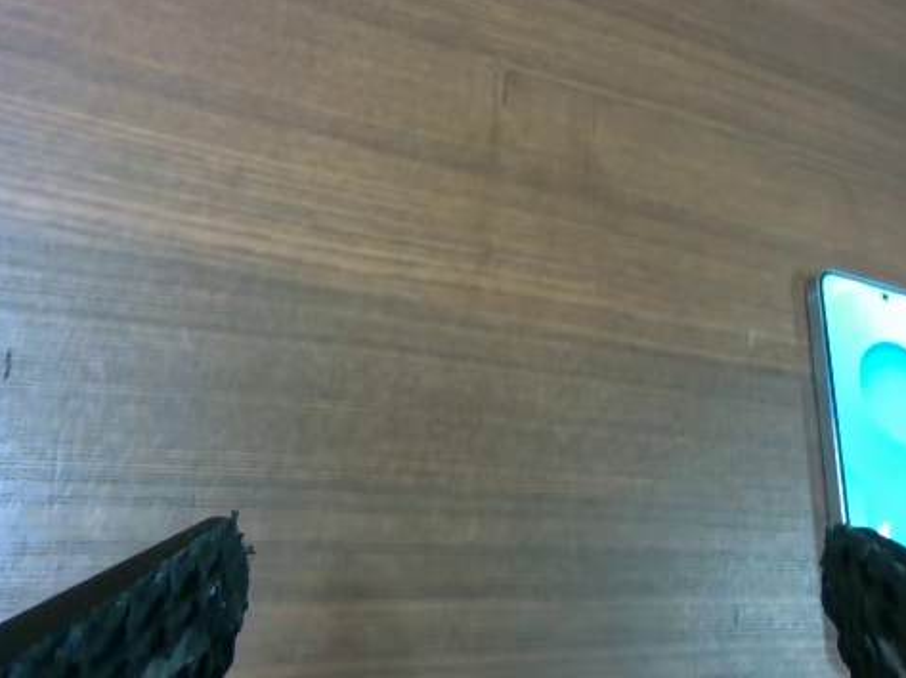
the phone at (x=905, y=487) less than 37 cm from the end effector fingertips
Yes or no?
Yes.
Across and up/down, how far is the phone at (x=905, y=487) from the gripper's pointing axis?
Right: 13.0 cm; down: 7.6 cm.
